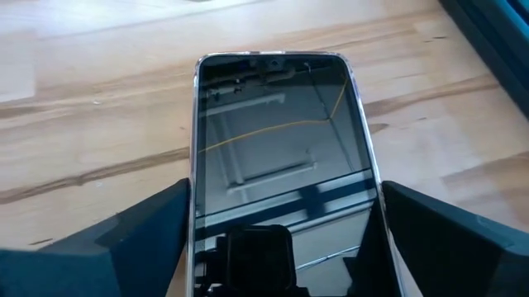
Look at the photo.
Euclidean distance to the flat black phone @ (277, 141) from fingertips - 2cm.
